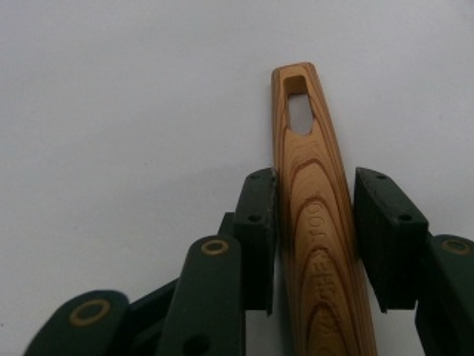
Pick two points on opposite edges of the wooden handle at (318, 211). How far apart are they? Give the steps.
True size ≈ 1.9 cm
Opposite edges: (281, 218), (350, 207)
Apparent size = √((350 - 281)² + (218 - 207)²) = 70 px
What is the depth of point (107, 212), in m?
0.104
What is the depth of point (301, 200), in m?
0.086
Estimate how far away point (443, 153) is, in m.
0.112
